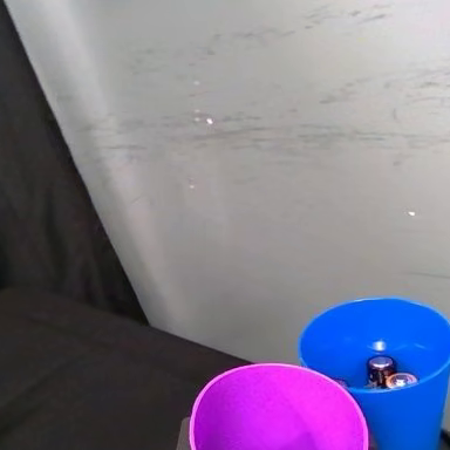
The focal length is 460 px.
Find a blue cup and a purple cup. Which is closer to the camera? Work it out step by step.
Blue cup: pixel (356, 331), depth: about 22.7 cm
Purple cup: pixel (279, 436), depth: about 16.2 cm
Compare the depths: 16.2 < 22.7
Answer: purple cup
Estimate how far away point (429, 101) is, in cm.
52.1
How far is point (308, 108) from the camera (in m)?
0.620
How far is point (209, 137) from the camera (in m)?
0.762
